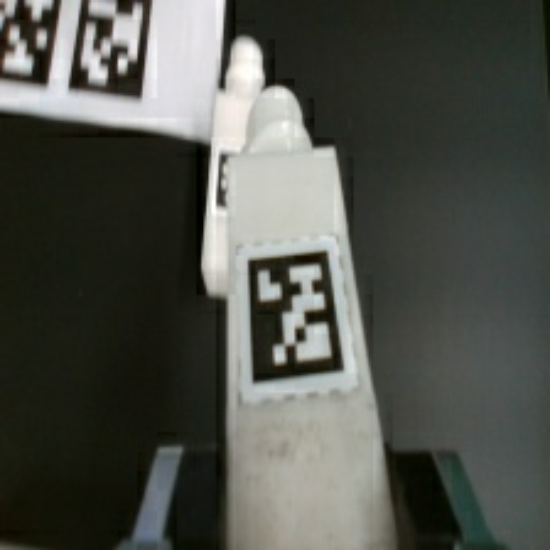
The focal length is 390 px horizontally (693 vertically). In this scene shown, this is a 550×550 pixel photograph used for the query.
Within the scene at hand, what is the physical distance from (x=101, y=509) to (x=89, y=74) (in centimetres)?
15.2

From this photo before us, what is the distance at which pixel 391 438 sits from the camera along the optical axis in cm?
22.7

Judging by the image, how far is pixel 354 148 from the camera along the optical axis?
255 mm

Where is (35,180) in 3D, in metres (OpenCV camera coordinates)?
(-0.150, -0.031, 0.239)

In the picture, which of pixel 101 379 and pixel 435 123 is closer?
pixel 101 379

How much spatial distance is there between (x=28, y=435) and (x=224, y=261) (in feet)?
0.403

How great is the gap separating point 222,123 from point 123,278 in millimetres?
79

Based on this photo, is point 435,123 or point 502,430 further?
point 435,123

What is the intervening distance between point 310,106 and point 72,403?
0.176m

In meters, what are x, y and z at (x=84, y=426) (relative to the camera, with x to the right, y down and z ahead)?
(-0.109, 0.049, 0.218)

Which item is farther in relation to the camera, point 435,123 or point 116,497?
point 435,123

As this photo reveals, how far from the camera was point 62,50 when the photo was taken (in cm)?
25.3

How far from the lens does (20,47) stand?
9.93 inches

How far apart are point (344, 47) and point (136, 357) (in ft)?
0.580

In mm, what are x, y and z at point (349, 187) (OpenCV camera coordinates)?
(46, -30, 251)

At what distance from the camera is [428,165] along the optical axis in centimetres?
25.7

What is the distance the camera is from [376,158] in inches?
10.04

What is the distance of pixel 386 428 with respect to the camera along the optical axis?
0.747ft

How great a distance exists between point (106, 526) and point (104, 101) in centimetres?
14.5

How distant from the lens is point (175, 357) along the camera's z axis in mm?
227

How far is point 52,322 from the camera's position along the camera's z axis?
0.741 feet
